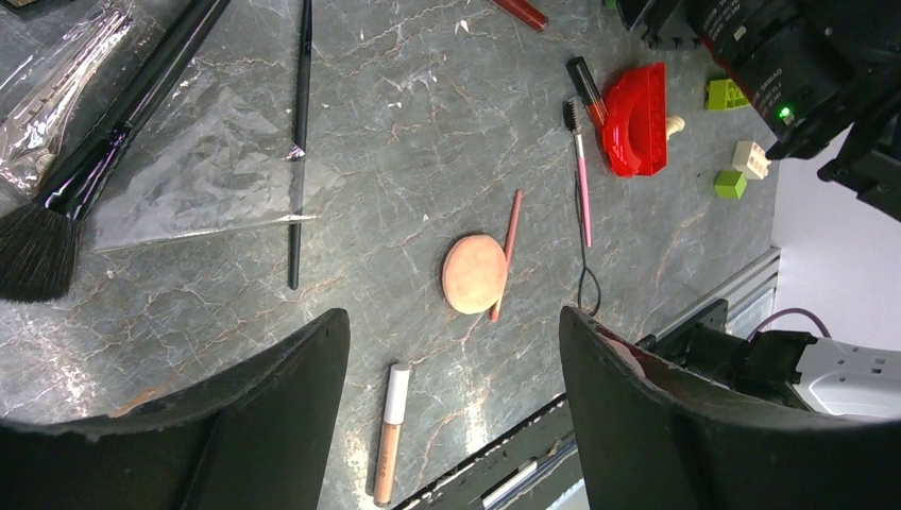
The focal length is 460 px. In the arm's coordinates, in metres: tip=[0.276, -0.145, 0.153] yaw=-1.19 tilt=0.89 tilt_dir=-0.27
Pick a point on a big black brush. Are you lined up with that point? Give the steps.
Big black brush: at (41, 228)
Going straight down, the gripper lands at: (302, 247)
Error right in the image: about -0.109 m
Error up in the image: about 0.024 m
Image right, in the arm's axes = (cos(yaw), sin(yaw)) = (cos(-1.19), sin(-1.19)) = (0.372, -0.928)
Image up, in the arm's axes = (-sin(yaw), cos(yaw)) = (0.928, 0.372)
Move = error right * image right + error up * image up = -0.109 * (0.372, -0.928) + 0.024 * (0.928, 0.372) = (-0.018, 0.110) m
Target = tip + move = (0.276, -0.145) + (-0.018, 0.110) = (0.258, -0.035) m
Length of the move = sqrt((-0.018)^2 + 0.110^2) = 0.111 m
Lined up (within 0.02 m)? 0.111 >= 0.02, so no
